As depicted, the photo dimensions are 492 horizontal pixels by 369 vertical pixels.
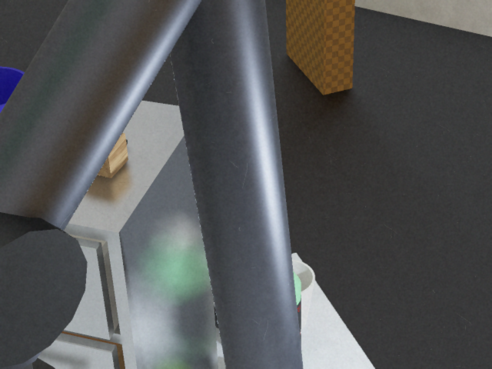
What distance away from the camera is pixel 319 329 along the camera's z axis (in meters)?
1.50

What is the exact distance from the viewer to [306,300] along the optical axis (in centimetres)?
145.6

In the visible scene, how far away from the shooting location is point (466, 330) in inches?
96.67

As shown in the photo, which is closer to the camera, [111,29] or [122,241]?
[111,29]

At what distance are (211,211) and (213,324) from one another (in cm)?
53.4

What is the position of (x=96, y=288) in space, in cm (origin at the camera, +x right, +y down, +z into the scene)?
(-14.8, 10.3, 103.8)

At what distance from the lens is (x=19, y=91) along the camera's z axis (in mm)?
674

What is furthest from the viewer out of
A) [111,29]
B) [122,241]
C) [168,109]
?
[168,109]

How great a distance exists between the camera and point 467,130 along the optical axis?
3.14m

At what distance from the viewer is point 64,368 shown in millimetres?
1129

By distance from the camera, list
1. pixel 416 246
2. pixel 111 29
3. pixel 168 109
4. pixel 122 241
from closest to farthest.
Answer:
1. pixel 111 29
2. pixel 122 241
3. pixel 168 109
4. pixel 416 246

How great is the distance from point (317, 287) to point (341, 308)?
3.212 ft

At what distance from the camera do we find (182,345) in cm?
124.7

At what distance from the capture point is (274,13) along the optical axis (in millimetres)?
3796

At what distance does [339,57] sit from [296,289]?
1991 millimetres

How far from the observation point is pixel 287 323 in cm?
94.5

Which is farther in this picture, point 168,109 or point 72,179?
point 168,109

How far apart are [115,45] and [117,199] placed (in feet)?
1.30

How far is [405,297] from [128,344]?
155.3cm

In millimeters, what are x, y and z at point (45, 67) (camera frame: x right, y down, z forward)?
(-128, -75, 667)

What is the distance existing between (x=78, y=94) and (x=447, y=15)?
123.63 inches

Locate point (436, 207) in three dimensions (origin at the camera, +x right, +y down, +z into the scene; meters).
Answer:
(0.516, 0.064, 2.837)

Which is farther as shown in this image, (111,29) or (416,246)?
(416,246)
